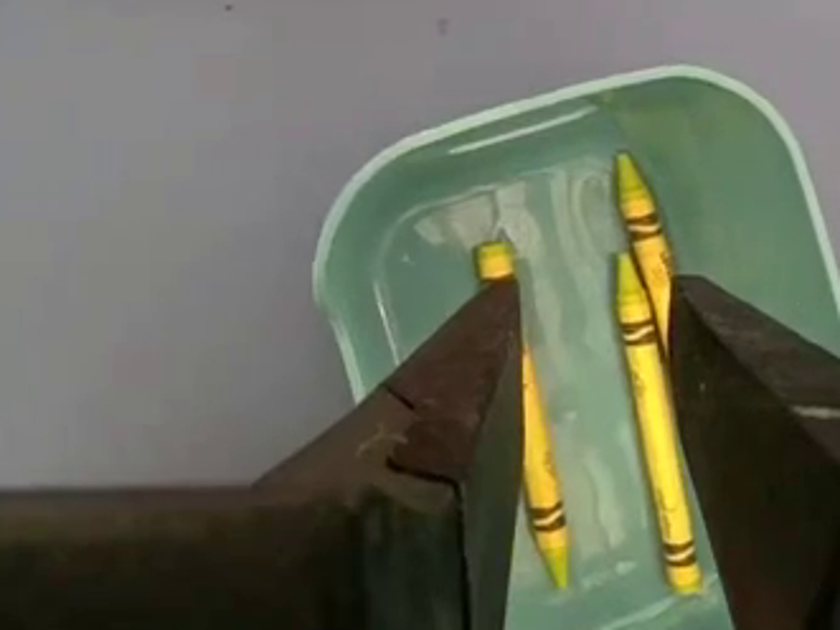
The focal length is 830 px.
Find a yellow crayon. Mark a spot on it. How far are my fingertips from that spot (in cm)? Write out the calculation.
Where the fingertips would meet: pixel (592, 335), depth ≈ 10.9 cm
Yellow crayon: pixel (653, 410), depth ≈ 21.6 cm
Forward = object depth - fingertip depth = 21.6 - 10.9 = 10.7 cm
Right of the fingertips ≈ 2.6 cm
Down from the fingertips ≈ 3.8 cm
Total distance = √(forward² + right² + down²) = √(10.7² + 2.6² + 3.8²) = 11.6 cm
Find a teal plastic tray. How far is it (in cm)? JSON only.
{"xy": [501, 174], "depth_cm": 21.4}
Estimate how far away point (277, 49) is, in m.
0.208
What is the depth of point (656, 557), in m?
0.219
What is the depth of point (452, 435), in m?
0.065
